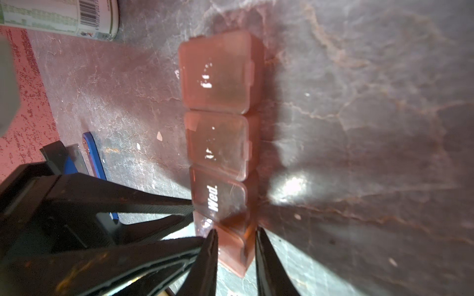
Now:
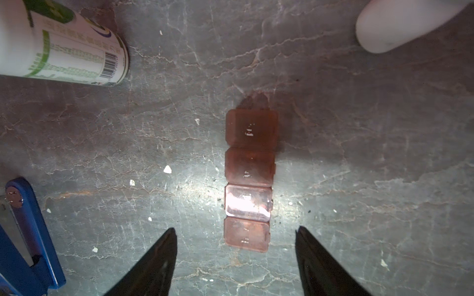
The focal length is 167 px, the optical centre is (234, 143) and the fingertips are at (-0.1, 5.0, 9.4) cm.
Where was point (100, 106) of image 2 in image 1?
[110, 65]
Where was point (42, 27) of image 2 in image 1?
out of view
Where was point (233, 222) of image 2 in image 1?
[202, 220]
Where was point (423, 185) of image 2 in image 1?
out of view
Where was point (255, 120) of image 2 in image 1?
[211, 56]
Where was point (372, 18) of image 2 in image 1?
out of view
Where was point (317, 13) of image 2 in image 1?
out of view
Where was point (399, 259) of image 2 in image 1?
out of view
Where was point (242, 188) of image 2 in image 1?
[207, 175]
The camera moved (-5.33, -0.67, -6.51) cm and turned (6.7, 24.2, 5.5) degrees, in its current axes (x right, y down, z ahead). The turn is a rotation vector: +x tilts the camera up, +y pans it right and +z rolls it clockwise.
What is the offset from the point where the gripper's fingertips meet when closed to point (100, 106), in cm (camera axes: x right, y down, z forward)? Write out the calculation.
Same point in image 1: (110, 65)
Lens distortion: small
Without the rotation = (110, 65) rotated by (-6.7, -24.2, -5.5) degrees = (-60, 71)
Shift in x = -60 - 100 = -160 px
Pixels from centre = -60 - 234 = -294 px
Depth = (focal length × move right - pixels from centre × move ahead) / shift = (167 × (-5.33) - (-294) × (-6.51)) / (-160) = (-890.11 - 1913.94) / (-160) = -2804.05 / (-160) = 17.5 cm
Right of the camera ≈ -14.1 cm
Down from the camera ≈ -3.7 cm
From the fingertips = (right, down, depth) - fingertips = (-14.1, -3.7, 17.5) - (-0.1, 5.0, 9.4) = (-14.0, -8.7, 8.1) cm
Is that point where the fingertips would close? no
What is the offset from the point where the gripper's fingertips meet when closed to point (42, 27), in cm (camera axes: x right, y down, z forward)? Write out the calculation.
Same point in image 1: out of view, so can't triangulate
Depth ≈ 9.6 cm
Right of the camera ≈ -11.1 cm
Down from the camera ≈ -6.3 cm
From the fingertips = (right, down, depth) - fingertips = (-11.1, -6.3, 9.6) - (-0.1, 5.0, 9.4) = (-11.0, -11.3, 0.2) cm
Is that point where the fingertips would close? no
